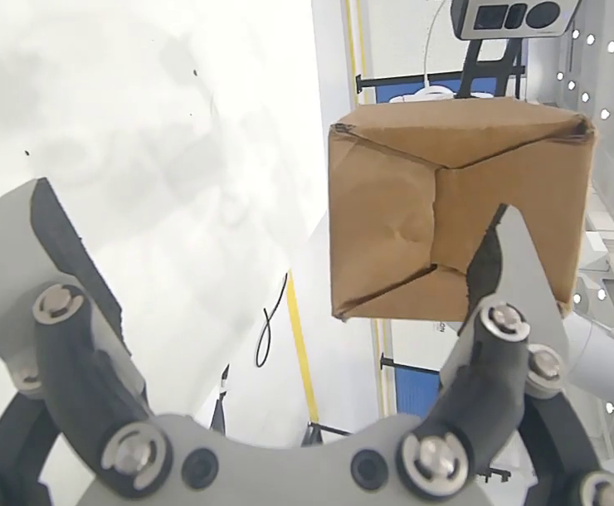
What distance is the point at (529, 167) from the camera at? about 133 millimeters
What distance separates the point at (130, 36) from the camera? about 286 millimeters
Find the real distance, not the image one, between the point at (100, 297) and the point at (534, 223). about 137 millimeters
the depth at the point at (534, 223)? about 140 millimeters
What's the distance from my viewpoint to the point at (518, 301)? about 95 millimeters
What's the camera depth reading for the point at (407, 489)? about 61 millimeters
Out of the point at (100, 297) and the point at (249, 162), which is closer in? the point at (100, 297)
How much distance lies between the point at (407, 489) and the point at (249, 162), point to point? about 465 millimeters
